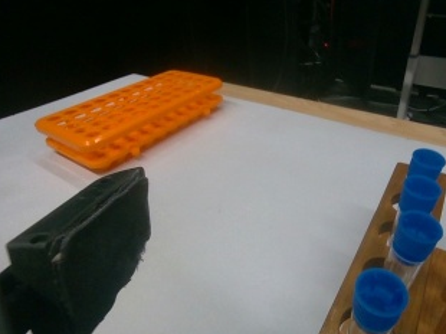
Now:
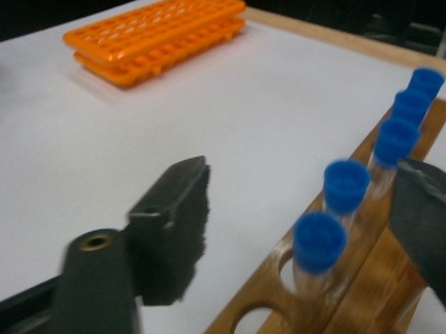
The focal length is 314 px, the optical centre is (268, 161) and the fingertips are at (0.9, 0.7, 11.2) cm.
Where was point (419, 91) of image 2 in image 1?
[424, 175]
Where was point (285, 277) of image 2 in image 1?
out of view
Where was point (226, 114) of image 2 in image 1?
[212, 193]
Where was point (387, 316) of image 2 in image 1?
out of view
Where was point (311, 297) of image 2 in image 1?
out of view
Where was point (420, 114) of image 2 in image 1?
[435, 200]
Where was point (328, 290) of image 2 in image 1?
out of view
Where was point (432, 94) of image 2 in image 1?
[435, 175]
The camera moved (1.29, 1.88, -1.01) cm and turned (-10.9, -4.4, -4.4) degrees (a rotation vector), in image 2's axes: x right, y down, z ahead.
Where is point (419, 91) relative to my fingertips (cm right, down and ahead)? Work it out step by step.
Match in image 1: (424, 175)
Lens distortion: small
With the camera's turn undone = (424, 175) rotated by (10.9, 4.4, 4.4) degrees = (457, 128)
Shift in x = 457 − 419 = 38 px
Pixels from centre = 457 − 268 = 189 px
Depth = (focal length × move right − pixels from centre × move ahead) / shift = (314 × 1.29 − 189 × (-1.01)) / 38 = (405.06 − (-190.89)) / 38 = 595.95 / 38 = 15.7 cm
Right of the camera = (x − centre x) × depth / focal length = (419 − 268) × 15.7 / 314 = 7.5 cm
Down from the camera = (y − centre y) × depth / focal length = (91 − 161) × 15.7 / 314 = -3.5 cm
From the fingertips = (right, down, depth) − fingertips = (7.5, -3.5, 15.7) − (0.9, 0.7, 11.2) = (6.6, -4.2, 4.5) cm
Between the fingers? no
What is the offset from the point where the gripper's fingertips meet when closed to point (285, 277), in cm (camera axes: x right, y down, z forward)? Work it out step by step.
Match in image 1: out of view, so can't triangulate
Depth ≈ 13.3 cm
Right of the camera = (x − centre x) × depth / focal length = (285 − 268) × 13.3 / 314 = 0.7 cm
Down from the camera = (y − centre y) × depth / focal length = (277 − 161) × 13.3 / 314 = 4.9 cm
From the fingertips = (right, down, depth) − fingertips = (0.7, 4.9, 13.3) − (0.9, 0.7, 11.2) = (-0.2, 4.2, 2.1) cm
Between the fingers? no
